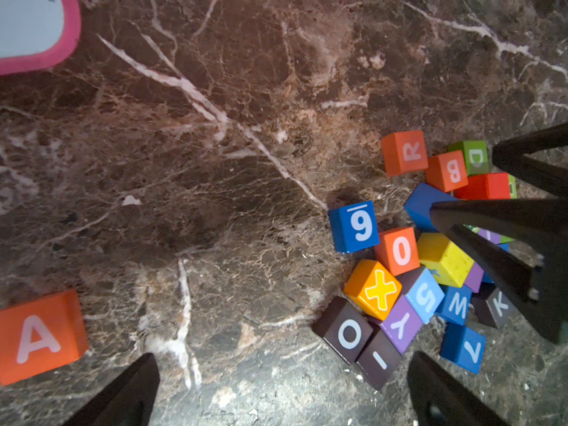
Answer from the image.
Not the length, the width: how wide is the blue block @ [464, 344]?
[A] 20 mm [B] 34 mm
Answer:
B
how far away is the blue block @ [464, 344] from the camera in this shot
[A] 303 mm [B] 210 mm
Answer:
B
